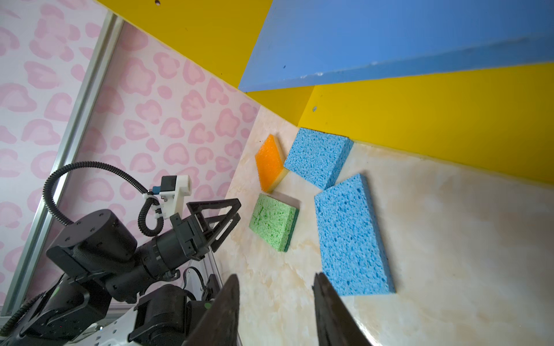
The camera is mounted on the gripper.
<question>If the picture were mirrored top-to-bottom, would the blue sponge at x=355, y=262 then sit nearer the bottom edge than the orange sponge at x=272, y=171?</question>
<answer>No</answer>
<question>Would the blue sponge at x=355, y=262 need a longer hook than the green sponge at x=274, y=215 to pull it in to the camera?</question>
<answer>No</answer>
